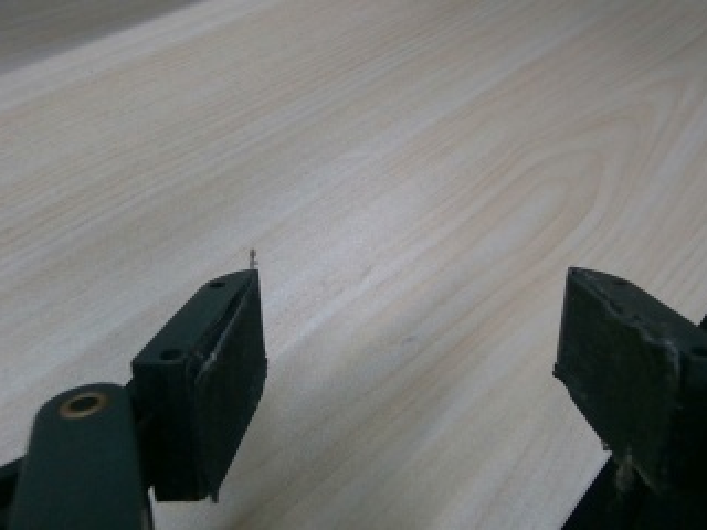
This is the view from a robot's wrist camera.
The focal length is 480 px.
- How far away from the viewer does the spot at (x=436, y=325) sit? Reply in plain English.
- The range from the camera to the spot at (x=436, y=325) is 5.3 in.
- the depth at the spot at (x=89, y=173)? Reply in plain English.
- The depth of the spot at (x=89, y=173) is 5.6 in.
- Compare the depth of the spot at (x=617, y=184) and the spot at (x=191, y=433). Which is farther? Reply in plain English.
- Measured from the camera, the farther of the spot at (x=617, y=184) and the spot at (x=191, y=433) is the spot at (x=617, y=184).
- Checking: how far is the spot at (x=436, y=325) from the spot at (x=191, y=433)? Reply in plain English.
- The distance from the spot at (x=436, y=325) to the spot at (x=191, y=433) is 3.3 in.
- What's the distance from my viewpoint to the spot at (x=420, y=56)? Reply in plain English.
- By my estimate, the spot at (x=420, y=56) is 7.4 in from the camera.
